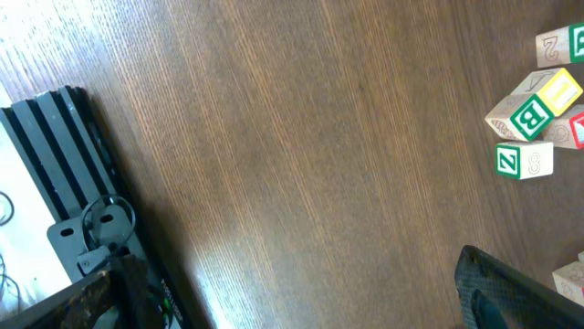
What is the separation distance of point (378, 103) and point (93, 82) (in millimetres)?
251

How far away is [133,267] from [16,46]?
0.908 feet

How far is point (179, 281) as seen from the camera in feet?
0.905

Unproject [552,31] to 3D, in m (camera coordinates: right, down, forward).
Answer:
(0.227, -0.116, 0.256)

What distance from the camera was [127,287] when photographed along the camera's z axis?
0.077m

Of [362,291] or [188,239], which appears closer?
[188,239]

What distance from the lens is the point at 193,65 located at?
10.09 inches

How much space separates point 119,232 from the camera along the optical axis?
0.851 ft

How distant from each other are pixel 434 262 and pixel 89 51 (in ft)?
1.242

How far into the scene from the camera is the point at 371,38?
0.860ft

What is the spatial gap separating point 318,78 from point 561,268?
328 millimetres

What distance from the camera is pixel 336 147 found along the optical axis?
0.908 ft

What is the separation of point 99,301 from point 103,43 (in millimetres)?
252

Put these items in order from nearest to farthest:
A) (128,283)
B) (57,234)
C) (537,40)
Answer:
(128,283) → (57,234) → (537,40)

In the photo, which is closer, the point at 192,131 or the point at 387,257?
the point at 192,131

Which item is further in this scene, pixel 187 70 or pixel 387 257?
pixel 387 257

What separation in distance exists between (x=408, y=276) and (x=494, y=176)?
5.18 inches

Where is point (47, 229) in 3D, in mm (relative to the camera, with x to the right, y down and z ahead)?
(-203, 54, 244)

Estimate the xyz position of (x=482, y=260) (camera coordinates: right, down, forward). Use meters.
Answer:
(0.050, 0.025, 0.077)

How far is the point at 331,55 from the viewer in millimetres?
262

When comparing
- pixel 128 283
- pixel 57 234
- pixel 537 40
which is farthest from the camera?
pixel 537 40

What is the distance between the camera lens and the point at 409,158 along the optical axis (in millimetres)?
283

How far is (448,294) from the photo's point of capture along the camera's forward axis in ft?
1.022
